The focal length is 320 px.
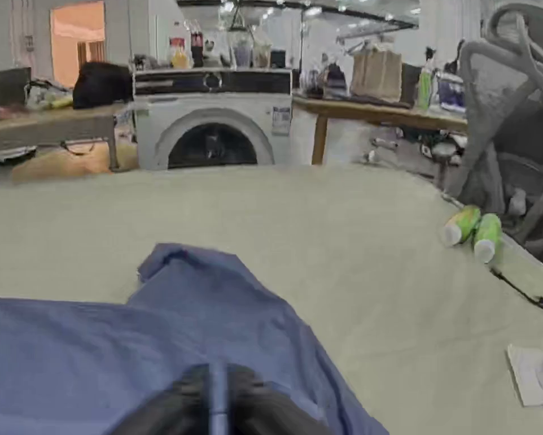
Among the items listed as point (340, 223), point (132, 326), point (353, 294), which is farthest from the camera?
point (340, 223)

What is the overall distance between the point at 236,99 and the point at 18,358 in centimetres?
104.9

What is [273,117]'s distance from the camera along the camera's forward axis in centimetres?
116.1

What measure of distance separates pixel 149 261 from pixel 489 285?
50.4 cm

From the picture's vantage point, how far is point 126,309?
0.306 m

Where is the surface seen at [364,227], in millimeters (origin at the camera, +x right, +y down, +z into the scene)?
(175, 17, 587)

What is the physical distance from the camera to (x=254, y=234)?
0.532 m

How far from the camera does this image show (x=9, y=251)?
409 mm

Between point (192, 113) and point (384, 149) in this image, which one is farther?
point (384, 149)

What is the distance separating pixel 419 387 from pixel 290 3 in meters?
8.248

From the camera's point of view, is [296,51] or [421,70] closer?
[421,70]

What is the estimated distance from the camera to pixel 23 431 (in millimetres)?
170

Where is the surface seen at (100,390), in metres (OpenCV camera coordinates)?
(-0.147, 0.155, 0.229)

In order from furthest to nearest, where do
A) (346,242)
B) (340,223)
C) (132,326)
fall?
1. (340,223)
2. (346,242)
3. (132,326)

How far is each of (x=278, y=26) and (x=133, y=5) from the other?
3.454 metres

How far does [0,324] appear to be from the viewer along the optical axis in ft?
0.847

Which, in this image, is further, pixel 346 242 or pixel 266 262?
pixel 346 242

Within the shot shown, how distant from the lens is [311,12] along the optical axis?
6.591 meters

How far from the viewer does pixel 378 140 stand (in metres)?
4.299

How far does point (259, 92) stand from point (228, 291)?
3.086 ft

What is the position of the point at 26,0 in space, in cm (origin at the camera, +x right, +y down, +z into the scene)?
(-418.3, -405.9, 372.6)

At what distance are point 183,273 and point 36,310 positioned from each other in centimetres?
18.4

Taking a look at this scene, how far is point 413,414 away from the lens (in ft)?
0.792
